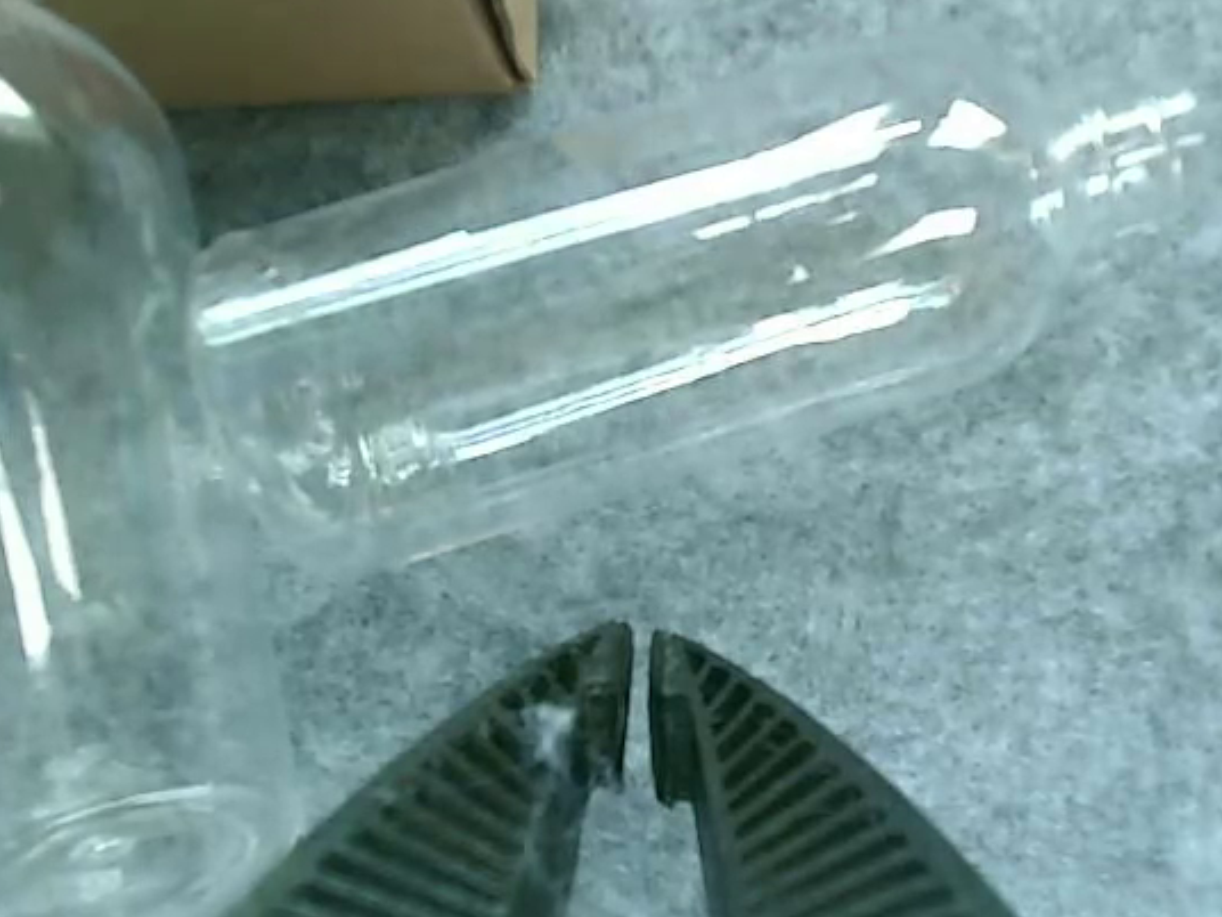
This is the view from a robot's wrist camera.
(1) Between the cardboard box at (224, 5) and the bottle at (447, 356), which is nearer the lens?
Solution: Going with the cardboard box.
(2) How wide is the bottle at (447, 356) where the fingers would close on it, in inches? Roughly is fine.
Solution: Maybe 2 inches.
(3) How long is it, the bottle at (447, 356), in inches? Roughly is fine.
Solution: around 6 inches
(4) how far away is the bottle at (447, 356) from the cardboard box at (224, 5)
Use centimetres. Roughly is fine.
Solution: My estimate is 5 centimetres.
